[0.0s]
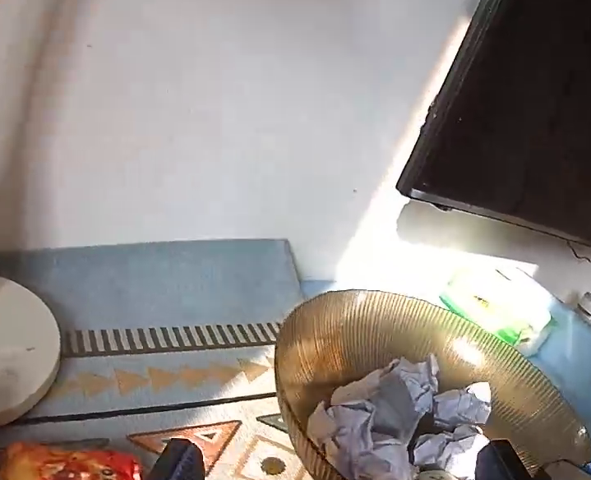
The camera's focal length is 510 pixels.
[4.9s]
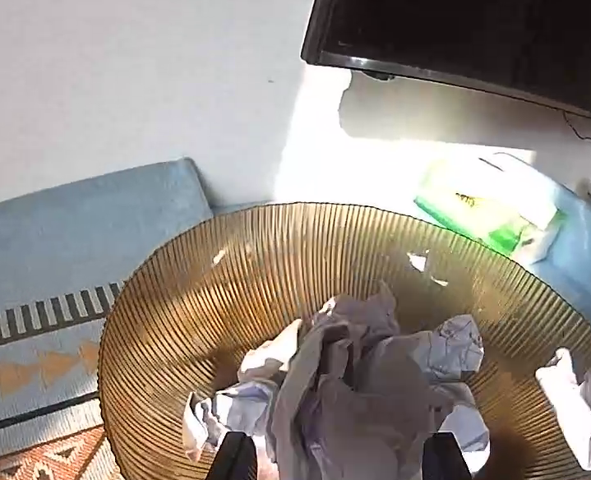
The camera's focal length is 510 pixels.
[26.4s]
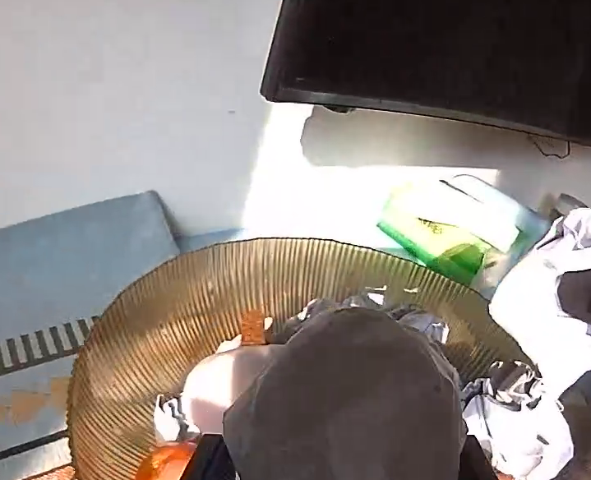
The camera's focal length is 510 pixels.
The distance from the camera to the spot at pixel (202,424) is 0.183 meters.
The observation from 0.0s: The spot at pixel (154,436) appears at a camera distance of 0.307 meters.
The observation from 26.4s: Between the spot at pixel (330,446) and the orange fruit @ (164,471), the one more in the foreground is the spot at pixel (330,446).
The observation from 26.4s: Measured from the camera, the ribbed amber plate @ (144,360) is 0.252 meters away.
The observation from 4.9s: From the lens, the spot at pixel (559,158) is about 0.756 meters away.
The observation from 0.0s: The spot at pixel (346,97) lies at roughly 0.479 meters from the camera.
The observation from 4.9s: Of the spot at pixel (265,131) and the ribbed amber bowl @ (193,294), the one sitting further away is the spot at pixel (265,131).
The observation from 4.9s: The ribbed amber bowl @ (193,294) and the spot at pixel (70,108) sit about 0.174 meters from each other.
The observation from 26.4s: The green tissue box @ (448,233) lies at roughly 0.488 meters from the camera.
